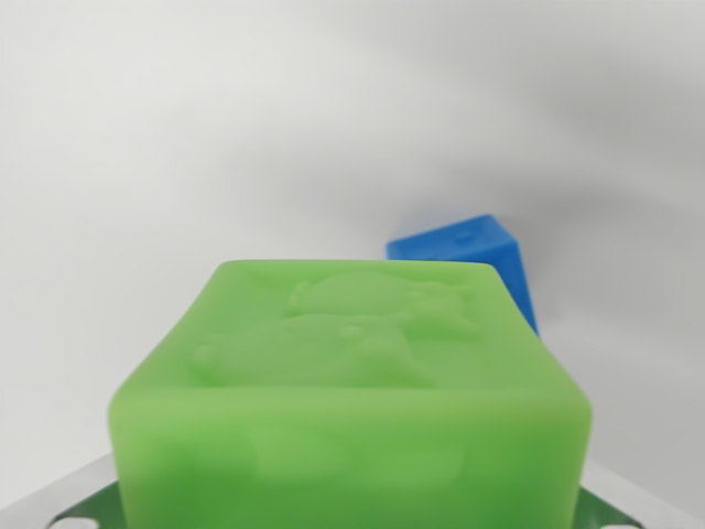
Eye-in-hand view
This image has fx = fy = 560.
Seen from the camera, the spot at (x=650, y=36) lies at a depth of ten inches.
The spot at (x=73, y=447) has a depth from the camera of twelve inches.
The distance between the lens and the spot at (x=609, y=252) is eleven inches.
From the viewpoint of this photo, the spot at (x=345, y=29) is ten inches away.
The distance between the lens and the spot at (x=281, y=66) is ten inches.
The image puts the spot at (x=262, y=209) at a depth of eleven inches.
